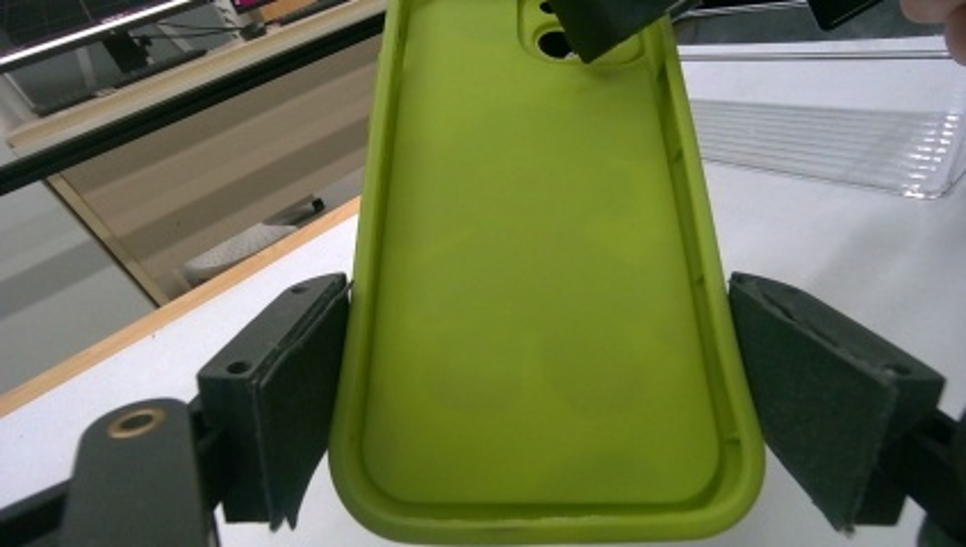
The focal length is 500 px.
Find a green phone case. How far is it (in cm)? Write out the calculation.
Location: (536, 286)
Endpoints: (354, 272), (721, 272)
Apparent size = 721 - 354 = 367 px
Real size ≈ 6.8 cm
Distance = focal length × real size / apparent size = 500 × 6.8 / 367 = 9.3 cm
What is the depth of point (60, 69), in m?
1.608
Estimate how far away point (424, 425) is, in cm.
8.5
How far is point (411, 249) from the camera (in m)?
0.098
